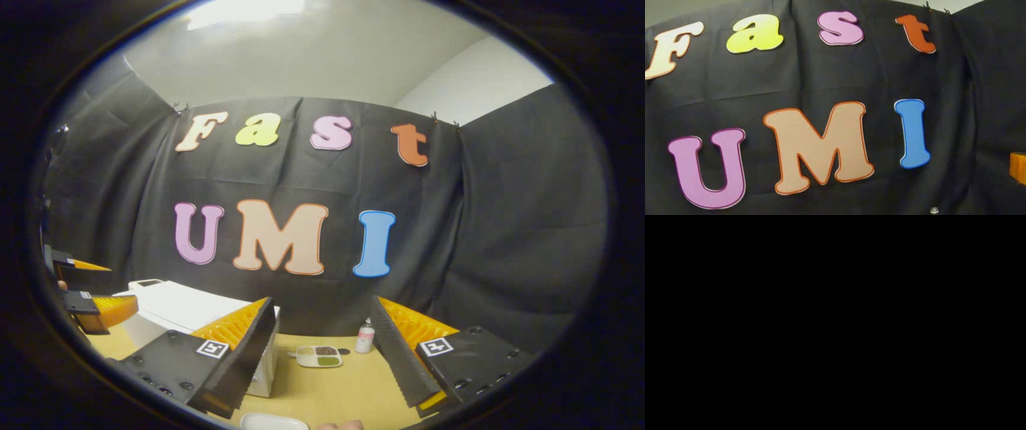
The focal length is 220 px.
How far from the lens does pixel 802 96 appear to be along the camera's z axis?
0.776m

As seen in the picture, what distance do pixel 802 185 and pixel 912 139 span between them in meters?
0.465

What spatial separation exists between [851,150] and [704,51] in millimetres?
743

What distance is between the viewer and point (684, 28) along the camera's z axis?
30.33 inches

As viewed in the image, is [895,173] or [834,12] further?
[834,12]

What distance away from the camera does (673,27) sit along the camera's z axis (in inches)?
30.19

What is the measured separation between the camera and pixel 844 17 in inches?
37.52

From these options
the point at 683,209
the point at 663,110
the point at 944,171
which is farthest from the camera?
the point at 944,171

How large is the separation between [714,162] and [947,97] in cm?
101.6

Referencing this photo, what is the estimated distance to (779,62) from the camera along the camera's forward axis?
0.802m

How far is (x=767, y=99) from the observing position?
738mm

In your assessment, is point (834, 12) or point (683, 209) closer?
point (683, 209)

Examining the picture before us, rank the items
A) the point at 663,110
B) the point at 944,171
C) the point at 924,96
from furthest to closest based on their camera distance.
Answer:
the point at 924,96, the point at 944,171, the point at 663,110

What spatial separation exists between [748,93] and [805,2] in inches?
24.19

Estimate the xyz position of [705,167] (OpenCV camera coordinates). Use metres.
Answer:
(-0.447, 0.211, 0.611)

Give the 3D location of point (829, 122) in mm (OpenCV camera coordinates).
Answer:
(-21, 58, 749)

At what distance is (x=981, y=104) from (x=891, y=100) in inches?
20.55

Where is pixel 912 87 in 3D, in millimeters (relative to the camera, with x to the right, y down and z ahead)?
(338, -111, 908)

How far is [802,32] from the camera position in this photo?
2.876 feet

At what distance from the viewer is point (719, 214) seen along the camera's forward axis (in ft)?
1.861

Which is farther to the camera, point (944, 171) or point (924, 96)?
point (924, 96)

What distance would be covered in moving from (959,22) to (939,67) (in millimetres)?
573

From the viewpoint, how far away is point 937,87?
0.948 meters
